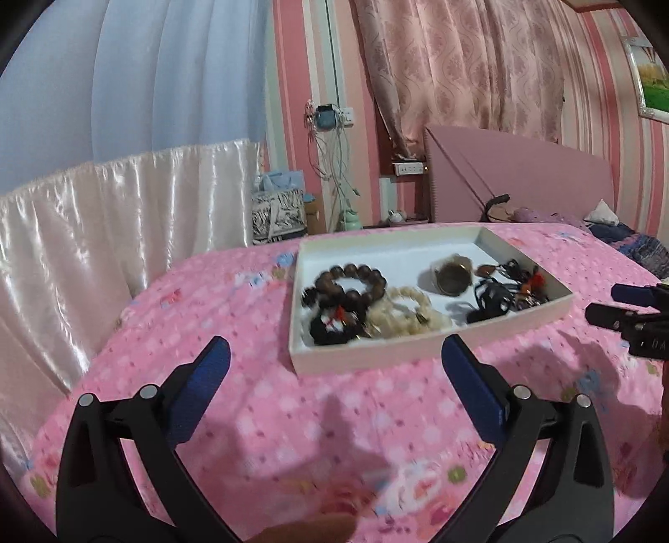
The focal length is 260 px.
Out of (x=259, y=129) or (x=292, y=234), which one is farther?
(x=259, y=129)

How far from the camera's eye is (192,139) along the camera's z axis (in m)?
0.475

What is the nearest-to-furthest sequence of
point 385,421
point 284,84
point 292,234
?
point 385,421 < point 292,234 < point 284,84

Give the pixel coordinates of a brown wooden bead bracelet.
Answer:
(351, 280)

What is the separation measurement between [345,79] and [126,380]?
1.326 meters

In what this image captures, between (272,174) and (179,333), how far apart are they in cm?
101.3

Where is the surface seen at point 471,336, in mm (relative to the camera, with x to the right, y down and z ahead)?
(125, 63, 207)

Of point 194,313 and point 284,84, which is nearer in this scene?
point 194,313

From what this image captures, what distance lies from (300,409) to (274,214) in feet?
2.379

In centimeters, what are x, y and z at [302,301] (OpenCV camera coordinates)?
(-3.8, 4.1, 30.7)

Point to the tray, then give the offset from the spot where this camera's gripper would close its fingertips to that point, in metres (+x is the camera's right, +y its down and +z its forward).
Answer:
(418, 351), offset (0.074, 0.039, 0.079)

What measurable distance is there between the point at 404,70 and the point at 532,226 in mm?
978

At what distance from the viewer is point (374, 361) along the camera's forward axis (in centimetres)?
21.0

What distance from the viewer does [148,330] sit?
0.266 meters

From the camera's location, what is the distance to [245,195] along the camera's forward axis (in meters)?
0.672

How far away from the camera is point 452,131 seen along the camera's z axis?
106.5 centimetres

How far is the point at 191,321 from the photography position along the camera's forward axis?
0.281m

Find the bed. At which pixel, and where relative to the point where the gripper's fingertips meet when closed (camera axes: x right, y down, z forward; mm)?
[293, 418], offset (-32, 83, 45)

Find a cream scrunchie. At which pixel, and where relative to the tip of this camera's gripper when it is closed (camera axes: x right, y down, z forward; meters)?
(408, 313), offset (0.074, 0.012, 0.117)

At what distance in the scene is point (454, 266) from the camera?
0.934ft

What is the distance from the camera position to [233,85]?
54.5 centimetres
